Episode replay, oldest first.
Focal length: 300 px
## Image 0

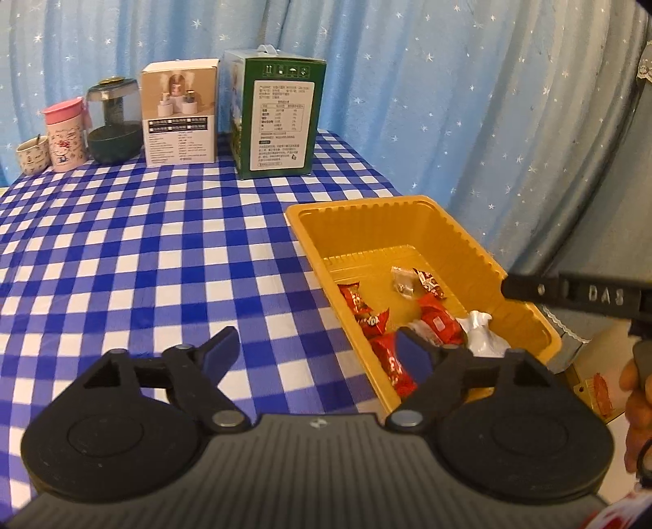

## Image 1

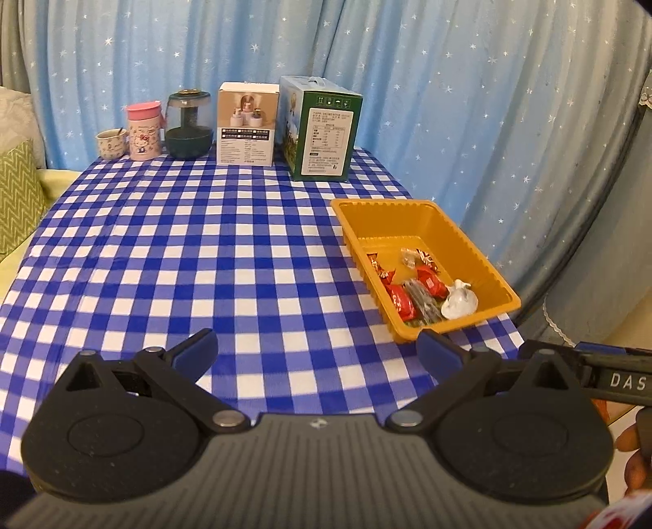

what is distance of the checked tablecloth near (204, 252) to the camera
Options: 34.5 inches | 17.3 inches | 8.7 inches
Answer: 17.3 inches
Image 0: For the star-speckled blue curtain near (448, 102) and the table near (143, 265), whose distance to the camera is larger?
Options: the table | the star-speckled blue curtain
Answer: the star-speckled blue curtain
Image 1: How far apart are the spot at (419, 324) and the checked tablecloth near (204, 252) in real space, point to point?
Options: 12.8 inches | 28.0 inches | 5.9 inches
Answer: 12.8 inches
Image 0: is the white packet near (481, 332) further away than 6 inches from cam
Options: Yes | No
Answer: Yes
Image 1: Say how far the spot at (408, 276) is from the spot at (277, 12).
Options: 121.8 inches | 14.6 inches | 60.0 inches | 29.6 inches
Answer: 29.6 inches
